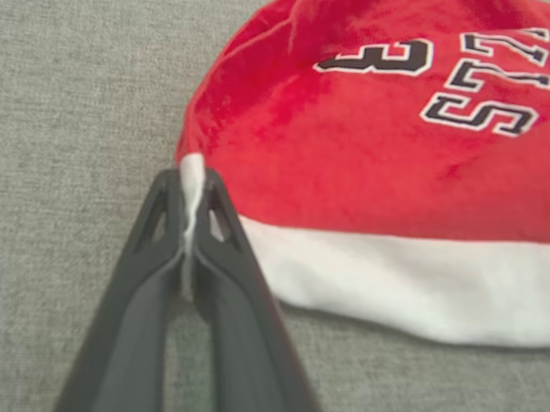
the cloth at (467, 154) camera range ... 0.128 meters.
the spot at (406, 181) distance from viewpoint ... 0.122 meters.
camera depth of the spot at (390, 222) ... 0.116 meters.
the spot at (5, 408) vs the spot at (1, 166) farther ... The spot at (1, 166).
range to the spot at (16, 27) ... 0.128 meters.
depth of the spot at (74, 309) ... 0.092 meters.
